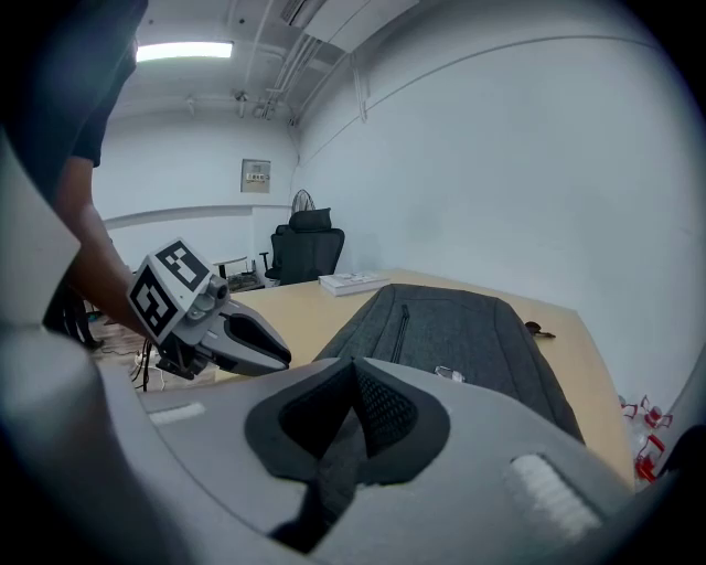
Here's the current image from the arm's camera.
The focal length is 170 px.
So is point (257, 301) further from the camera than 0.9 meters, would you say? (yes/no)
no
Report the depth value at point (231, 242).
2.17 meters
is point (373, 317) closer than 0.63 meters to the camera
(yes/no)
yes
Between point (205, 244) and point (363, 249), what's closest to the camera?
point (363, 249)
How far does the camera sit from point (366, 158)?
1.19 meters
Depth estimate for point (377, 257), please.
1.27 meters
